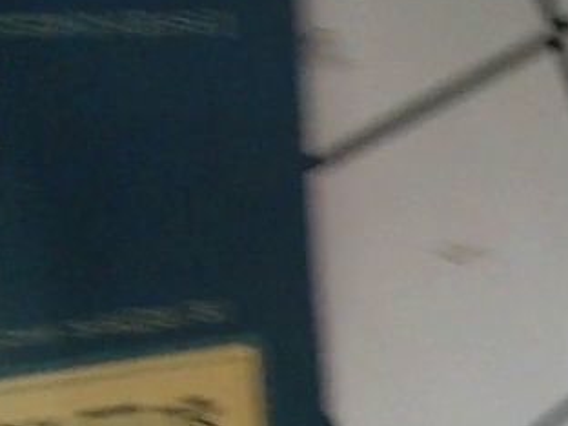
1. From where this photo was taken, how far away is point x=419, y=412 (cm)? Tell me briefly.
Point x=419, y=412 is at a depth of 18.8 centimetres.
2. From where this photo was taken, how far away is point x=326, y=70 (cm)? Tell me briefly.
Point x=326, y=70 is at a depth of 16.9 centimetres.
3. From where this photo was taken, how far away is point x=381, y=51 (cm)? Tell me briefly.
Point x=381, y=51 is at a depth of 17.1 centimetres.
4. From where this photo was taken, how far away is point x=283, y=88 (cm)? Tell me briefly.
Point x=283, y=88 is at a depth of 15.9 centimetres.
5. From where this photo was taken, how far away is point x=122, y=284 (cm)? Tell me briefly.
Point x=122, y=284 is at a depth of 15.4 centimetres.
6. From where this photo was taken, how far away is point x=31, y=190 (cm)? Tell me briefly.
Point x=31, y=190 is at a depth of 14.7 centimetres.
